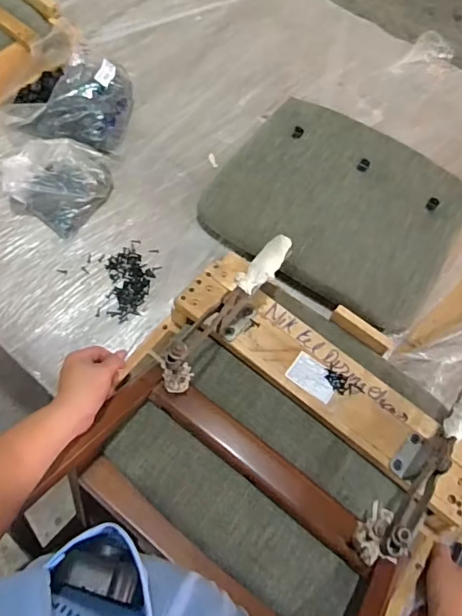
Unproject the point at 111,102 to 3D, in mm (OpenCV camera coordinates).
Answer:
(-243, -419, 968)

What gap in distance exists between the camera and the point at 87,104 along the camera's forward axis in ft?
3.083

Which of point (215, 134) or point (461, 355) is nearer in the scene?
point (461, 355)

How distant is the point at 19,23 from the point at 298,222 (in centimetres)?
74.5

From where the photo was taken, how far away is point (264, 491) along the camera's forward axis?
66.1 centimetres

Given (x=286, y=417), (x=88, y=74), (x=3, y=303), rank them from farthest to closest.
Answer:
(x=88, y=74)
(x=3, y=303)
(x=286, y=417)

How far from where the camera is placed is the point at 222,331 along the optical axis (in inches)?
28.29

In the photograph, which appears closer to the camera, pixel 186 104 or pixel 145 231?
pixel 145 231

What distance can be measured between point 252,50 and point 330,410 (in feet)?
2.914

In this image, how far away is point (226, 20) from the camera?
119.7 centimetres

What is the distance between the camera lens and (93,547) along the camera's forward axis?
0.303 metres

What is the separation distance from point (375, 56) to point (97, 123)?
0.685m

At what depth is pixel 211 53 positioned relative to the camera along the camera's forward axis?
3.678 feet

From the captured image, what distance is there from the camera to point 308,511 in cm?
64.9

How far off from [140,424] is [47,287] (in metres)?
0.321

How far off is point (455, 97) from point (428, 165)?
27.8 centimetres

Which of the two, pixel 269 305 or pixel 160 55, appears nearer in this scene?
pixel 269 305

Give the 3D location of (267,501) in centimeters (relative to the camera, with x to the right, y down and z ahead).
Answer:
(4.8, 25.9, 65.1)

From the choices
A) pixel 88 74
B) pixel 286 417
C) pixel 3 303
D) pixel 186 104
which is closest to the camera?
pixel 286 417

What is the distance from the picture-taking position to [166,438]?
68.2 centimetres

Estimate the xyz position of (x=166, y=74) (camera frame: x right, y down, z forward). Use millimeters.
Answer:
(-146, -526, 1070)

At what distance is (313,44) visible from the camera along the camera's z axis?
3.815 feet

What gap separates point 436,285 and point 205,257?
41.6cm
